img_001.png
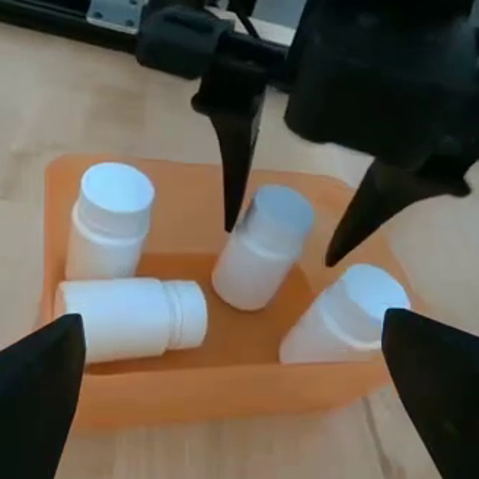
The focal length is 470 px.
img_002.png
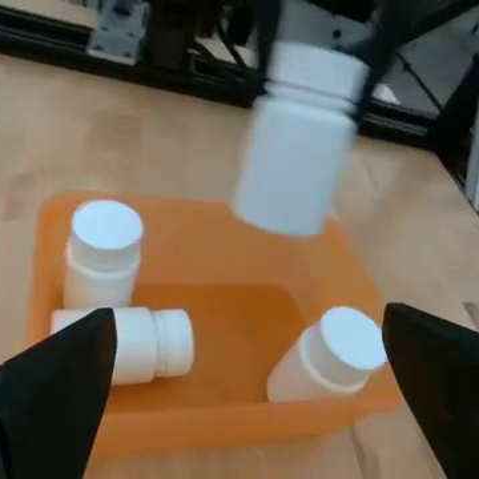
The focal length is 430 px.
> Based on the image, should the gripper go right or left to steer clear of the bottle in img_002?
Right
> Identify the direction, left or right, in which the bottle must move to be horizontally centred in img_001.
Right
